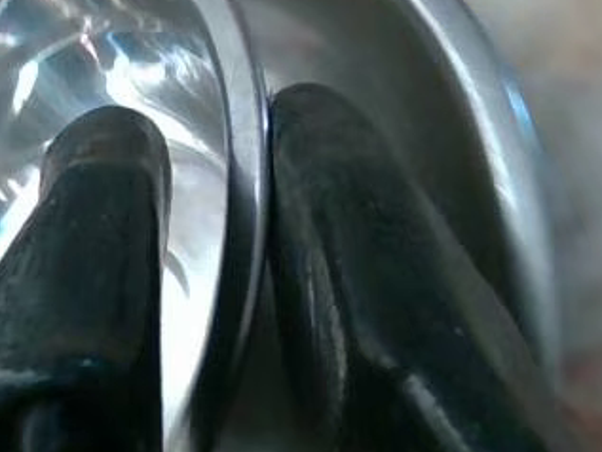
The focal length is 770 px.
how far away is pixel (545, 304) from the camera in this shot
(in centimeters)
About 11.4 cm.
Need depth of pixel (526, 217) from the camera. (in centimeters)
About 11.7 cm.
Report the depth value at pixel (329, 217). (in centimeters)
About 7.1 cm.
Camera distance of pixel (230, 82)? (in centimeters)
About 9.4 cm.
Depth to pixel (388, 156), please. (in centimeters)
About 8.4 cm.
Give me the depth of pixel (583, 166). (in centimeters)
About 12.4 cm.
